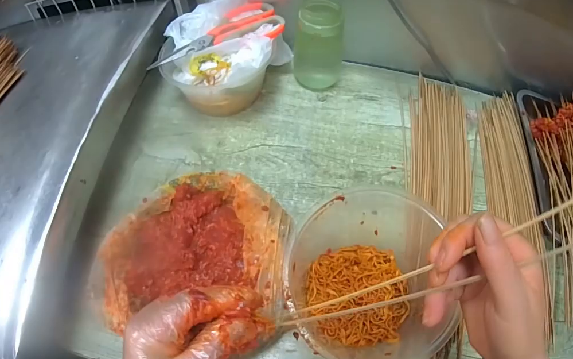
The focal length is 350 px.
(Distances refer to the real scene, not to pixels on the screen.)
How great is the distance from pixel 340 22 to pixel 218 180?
0.911 feet

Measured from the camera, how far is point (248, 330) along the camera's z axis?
23.1 cm

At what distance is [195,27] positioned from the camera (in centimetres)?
48.0

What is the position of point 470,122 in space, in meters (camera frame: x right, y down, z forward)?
(0.311, -0.105, 0.533)

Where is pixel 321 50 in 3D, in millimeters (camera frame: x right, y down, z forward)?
(52, -193, 497)

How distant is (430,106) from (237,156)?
318 mm

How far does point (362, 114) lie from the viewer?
53.3cm

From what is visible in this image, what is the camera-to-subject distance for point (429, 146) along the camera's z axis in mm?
495

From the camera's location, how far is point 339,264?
381mm

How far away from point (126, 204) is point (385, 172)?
369 millimetres

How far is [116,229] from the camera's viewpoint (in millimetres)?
366

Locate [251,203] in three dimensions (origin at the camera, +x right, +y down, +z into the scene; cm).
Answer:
(-3.8, 2.6, 37.9)

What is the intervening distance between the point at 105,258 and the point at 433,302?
13.18 inches

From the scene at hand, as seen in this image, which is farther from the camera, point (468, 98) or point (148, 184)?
point (468, 98)

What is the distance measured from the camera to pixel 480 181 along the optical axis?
47.7 cm

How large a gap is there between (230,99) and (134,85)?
14.6cm

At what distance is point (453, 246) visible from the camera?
192 millimetres

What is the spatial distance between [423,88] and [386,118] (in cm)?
10.0

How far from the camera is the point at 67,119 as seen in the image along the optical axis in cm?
38.8
